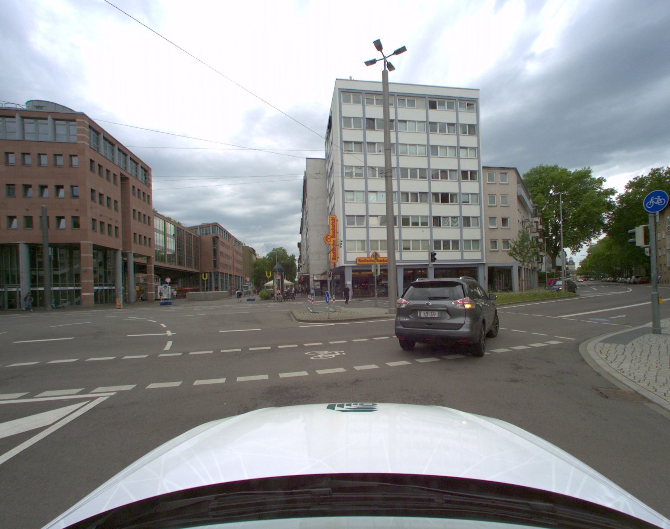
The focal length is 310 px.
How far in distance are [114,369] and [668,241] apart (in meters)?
71.6

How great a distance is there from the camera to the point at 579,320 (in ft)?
37.9

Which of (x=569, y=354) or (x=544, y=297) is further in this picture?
(x=544, y=297)

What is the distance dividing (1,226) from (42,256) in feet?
29.8

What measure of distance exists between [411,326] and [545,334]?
536 centimetres

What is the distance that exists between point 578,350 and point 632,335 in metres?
3.02

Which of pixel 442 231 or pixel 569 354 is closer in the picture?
pixel 569 354

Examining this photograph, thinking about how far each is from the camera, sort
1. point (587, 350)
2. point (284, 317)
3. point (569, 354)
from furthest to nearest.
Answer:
point (284, 317) > point (587, 350) > point (569, 354)

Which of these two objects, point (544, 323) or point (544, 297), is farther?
point (544, 297)

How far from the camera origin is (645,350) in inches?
245

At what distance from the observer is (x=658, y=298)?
20042 mm

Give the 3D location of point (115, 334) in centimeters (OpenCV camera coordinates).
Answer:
(-766, 245, 1099)

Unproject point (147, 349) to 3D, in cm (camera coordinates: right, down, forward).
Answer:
(-479, 217, 798)

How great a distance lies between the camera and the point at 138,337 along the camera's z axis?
10.1 meters

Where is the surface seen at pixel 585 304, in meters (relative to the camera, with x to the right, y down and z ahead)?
(14.51, 2.28, 17.04)

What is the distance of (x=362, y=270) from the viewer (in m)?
39.1

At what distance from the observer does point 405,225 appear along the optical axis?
36.2 meters

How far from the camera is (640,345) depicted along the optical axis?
674cm

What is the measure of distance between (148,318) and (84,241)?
22.5m

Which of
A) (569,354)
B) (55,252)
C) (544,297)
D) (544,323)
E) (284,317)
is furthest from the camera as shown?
(55,252)

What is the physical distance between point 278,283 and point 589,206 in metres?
63.7

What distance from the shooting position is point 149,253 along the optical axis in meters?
47.0

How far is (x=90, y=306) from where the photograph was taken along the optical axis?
3306cm
